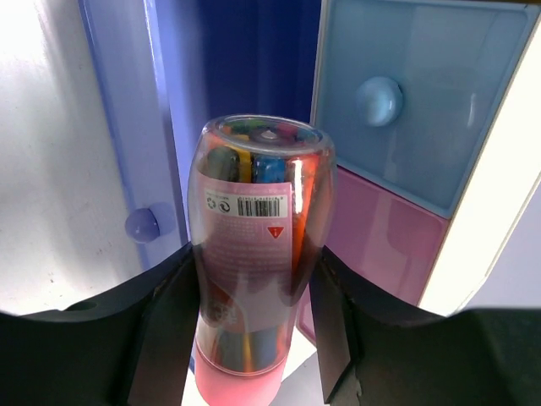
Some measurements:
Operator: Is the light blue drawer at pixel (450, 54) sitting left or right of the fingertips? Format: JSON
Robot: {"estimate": "right"}
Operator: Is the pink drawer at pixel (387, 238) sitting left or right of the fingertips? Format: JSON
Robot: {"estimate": "right"}
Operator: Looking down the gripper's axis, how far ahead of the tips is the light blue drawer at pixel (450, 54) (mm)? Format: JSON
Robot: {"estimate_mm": 29}
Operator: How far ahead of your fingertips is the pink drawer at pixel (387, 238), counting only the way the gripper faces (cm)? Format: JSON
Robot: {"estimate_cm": 0.8}
